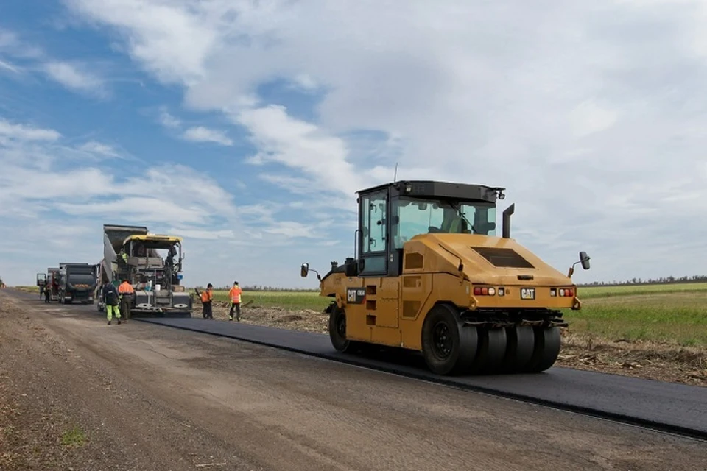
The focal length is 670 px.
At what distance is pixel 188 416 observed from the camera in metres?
6.62

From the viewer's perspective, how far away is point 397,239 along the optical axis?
10625 mm

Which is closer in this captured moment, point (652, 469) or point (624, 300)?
point (652, 469)

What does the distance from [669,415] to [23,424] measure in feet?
20.3

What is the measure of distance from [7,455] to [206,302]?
2056 cm

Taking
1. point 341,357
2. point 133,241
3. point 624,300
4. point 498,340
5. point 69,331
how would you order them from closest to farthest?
point 498,340, point 341,357, point 69,331, point 133,241, point 624,300

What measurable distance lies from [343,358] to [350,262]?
173 centimetres

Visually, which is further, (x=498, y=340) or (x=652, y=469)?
(x=498, y=340)

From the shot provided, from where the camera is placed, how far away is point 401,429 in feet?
19.9

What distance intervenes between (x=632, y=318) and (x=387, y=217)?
1573cm

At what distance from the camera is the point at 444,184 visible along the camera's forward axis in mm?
10766

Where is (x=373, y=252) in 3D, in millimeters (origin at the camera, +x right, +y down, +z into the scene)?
(339, 278, 11234)

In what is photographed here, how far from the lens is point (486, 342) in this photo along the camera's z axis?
920cm

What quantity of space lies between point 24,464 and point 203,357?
672 centimetres

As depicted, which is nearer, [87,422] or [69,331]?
[87,422]

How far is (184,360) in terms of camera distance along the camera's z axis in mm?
11156

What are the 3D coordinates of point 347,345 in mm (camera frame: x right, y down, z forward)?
(-114, 2001, 12188)

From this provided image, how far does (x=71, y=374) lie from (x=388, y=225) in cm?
520

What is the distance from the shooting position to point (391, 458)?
5109mm

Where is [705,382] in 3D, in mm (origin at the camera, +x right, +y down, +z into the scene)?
(4957, 2071, 9453)

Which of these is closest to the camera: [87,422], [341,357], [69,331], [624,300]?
[87,422]

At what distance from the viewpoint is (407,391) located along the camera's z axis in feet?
26.6

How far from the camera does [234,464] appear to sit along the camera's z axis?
4.91 meters
